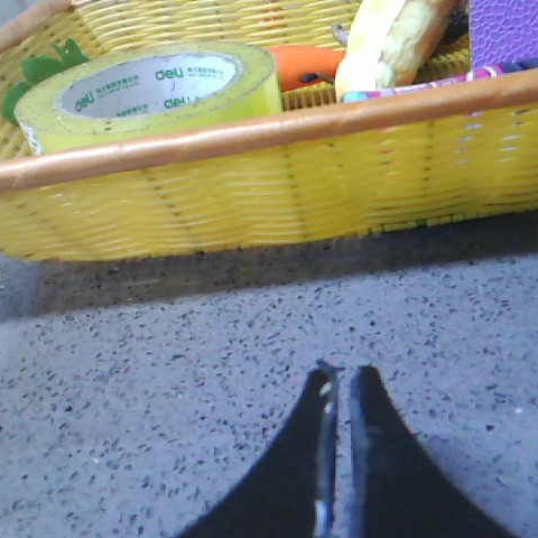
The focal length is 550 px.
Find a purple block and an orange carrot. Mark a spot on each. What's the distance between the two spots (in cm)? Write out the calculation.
Purple block: at (532, 28), depth ≈ 27.5 cm
Orange carrot: at (305, 65), depth ≈ 32.1 cm
Offset in the image plane ≈ 11.6 cm
Depth offset = 32.1 - 27.5 = 4.6 cm
Straight-line distance = √(offset in the image plane² + depth offset²) = √(11.6² + 4.6²) = 12.5 cm
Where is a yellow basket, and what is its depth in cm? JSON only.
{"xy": [344, 168], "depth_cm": 17.9}
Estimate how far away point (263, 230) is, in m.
0.21
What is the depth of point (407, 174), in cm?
18.7
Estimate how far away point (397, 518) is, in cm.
6.6
